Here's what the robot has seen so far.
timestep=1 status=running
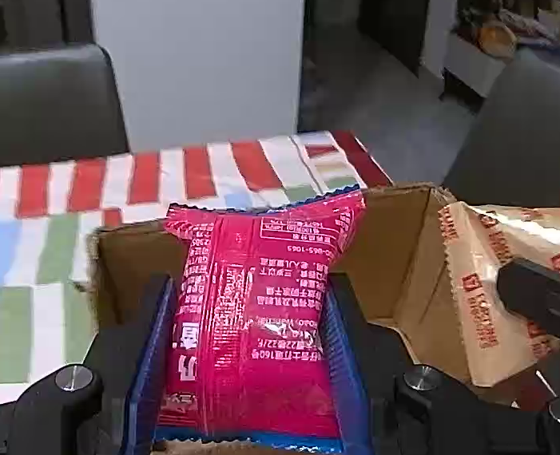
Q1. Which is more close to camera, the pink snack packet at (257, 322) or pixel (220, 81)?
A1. The pink snack packet at (257, 322)

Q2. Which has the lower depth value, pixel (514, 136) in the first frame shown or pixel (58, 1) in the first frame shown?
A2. Pixel (514, 136) in the first frame shown

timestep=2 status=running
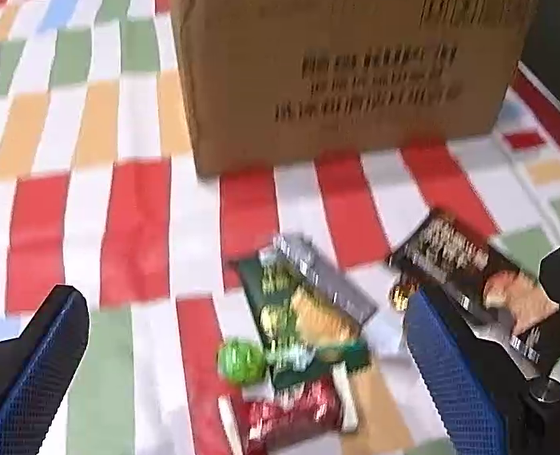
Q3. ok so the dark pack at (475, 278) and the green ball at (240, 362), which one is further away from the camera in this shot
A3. The dark pack

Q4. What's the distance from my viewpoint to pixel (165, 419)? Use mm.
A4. 231 mm

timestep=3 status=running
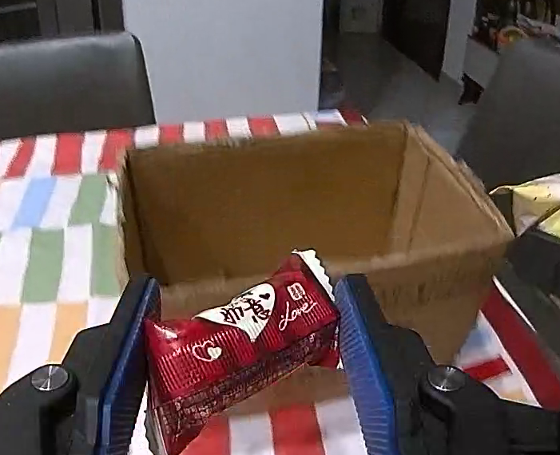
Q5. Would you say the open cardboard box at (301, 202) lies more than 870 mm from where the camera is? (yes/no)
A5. No

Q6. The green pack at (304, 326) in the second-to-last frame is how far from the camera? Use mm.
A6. 257 mm

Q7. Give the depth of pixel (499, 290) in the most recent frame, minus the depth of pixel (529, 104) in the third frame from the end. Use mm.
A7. -252 mm

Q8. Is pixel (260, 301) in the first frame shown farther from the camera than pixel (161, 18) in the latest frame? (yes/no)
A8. No

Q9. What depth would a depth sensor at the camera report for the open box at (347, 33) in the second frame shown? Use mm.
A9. 256 mm

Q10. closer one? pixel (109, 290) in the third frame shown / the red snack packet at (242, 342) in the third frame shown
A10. The red snack packet at (242, 342) in the third frame shown

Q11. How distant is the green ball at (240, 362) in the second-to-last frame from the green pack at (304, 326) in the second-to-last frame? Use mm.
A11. 43 mm

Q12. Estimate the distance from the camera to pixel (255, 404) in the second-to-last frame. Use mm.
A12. 224 mm

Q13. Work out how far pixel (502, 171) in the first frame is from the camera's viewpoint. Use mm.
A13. 754 mm

